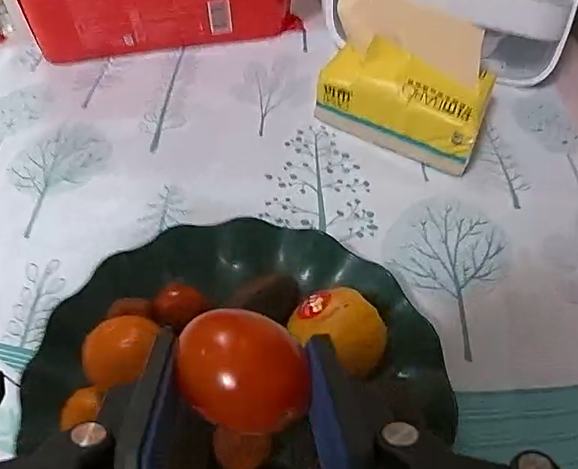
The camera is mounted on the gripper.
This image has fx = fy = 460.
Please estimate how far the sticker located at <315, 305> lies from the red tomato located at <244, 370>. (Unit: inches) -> That's roughly 5.1 inches.
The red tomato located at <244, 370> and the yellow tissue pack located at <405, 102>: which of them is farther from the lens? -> It's the yellow tissue pack.
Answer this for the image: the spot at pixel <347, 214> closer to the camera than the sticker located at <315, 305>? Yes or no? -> no
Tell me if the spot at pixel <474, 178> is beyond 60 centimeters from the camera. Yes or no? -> no
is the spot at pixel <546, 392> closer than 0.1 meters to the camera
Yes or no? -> no
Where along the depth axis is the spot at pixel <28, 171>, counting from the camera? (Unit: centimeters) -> I'd say 35.0 centimeters.
